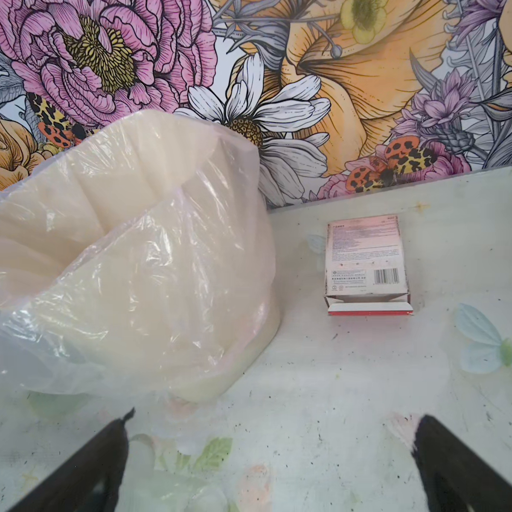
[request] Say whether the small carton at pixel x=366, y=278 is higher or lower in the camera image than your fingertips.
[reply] higher
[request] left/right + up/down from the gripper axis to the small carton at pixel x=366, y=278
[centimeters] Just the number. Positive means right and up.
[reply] +12.3, -9.0
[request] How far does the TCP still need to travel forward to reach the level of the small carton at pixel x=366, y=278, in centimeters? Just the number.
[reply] 26.4
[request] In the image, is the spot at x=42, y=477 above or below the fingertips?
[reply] below
